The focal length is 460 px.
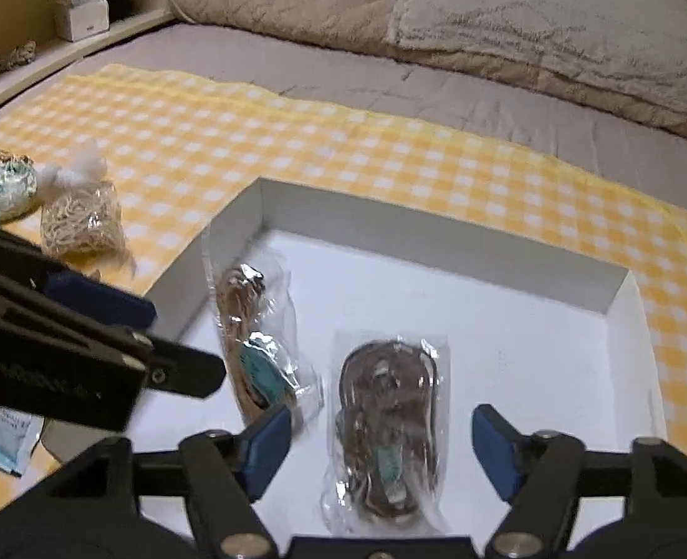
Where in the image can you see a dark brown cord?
(388, 414)

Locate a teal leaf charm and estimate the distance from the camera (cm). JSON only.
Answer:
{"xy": [264, 375], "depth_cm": 26.4}

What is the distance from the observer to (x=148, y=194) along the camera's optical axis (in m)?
0.447

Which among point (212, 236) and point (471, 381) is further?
point (212, 236)

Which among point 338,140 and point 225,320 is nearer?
point 225,320

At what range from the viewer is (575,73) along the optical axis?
70.9 cm

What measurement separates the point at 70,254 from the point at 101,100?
1.153 feet

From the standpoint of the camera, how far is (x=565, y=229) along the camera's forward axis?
0.433 meters

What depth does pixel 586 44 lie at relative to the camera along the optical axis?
2.287 ft

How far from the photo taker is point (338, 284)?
0.356m

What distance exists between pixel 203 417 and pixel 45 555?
0.229 meters

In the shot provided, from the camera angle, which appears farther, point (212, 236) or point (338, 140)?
point (338, 140)

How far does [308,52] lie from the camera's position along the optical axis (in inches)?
31.65

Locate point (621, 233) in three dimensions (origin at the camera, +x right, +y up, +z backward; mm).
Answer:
(298, 53, -435)

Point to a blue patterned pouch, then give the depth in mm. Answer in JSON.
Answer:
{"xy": [5, 189], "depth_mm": 378}

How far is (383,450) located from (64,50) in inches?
36.82

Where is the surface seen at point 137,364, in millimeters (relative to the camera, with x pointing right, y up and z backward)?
(-55, -22, -113)

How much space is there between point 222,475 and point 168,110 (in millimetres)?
613

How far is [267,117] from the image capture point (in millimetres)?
579

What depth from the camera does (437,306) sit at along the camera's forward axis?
344 millimetres

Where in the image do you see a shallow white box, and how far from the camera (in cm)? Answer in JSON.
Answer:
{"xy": [438, 230], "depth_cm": 35.6}
